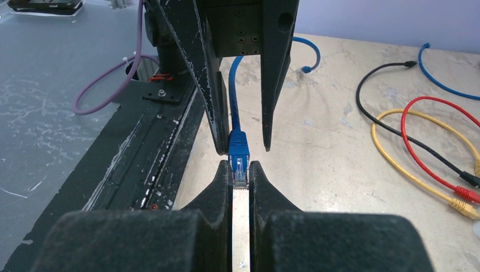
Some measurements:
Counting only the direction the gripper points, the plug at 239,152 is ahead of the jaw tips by 0.016 meters.
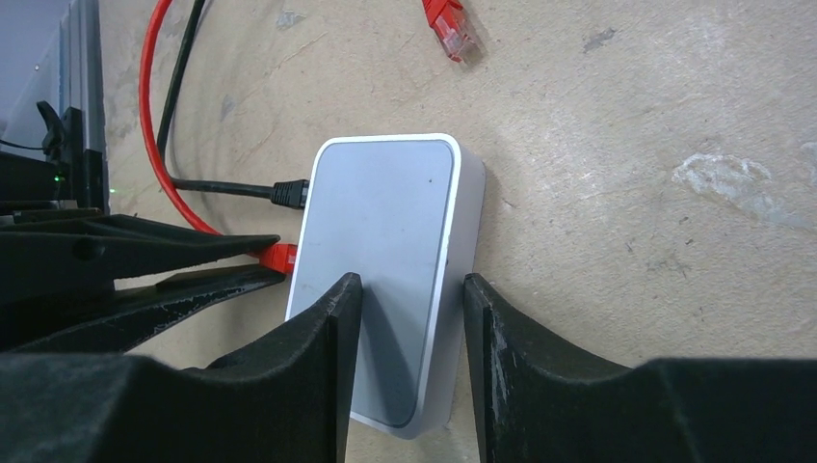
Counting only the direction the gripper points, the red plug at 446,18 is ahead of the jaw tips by 0.097 meters.
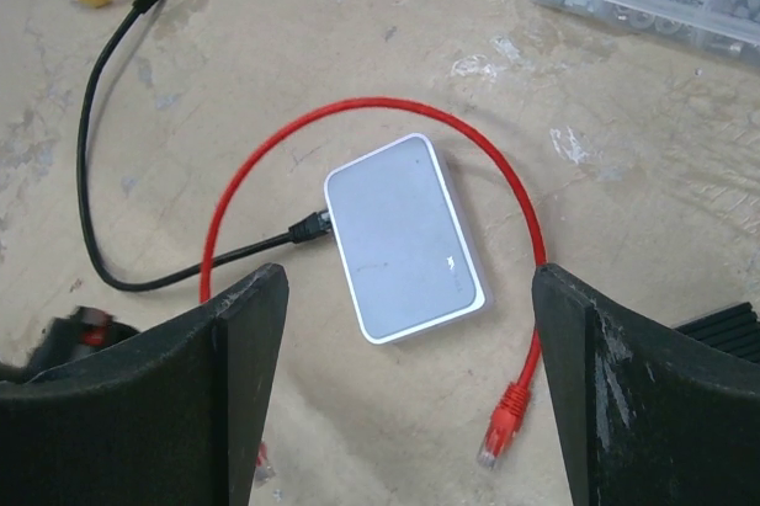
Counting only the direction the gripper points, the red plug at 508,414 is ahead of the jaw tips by 0.028 meters.
